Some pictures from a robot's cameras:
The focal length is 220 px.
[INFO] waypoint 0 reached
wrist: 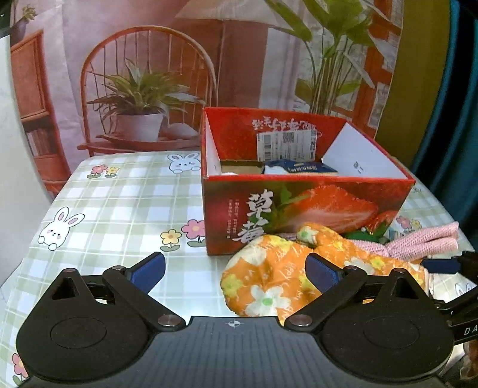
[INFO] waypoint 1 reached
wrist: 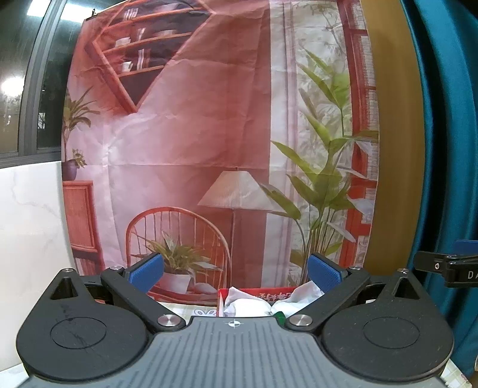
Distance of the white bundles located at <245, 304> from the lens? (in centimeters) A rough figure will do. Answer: 51 cm.
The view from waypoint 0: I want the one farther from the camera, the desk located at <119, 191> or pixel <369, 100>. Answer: Pixel <369, 100>.
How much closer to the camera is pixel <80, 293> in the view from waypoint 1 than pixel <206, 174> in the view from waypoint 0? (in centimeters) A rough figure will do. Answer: 15 cm.
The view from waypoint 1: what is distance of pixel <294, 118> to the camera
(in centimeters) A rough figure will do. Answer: 64 cm.
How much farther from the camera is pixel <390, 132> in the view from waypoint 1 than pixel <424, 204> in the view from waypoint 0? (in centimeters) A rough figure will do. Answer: 23 cm.
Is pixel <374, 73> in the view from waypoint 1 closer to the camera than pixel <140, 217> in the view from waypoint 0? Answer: No.
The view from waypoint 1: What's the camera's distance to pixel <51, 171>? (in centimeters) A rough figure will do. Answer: 78 cm.
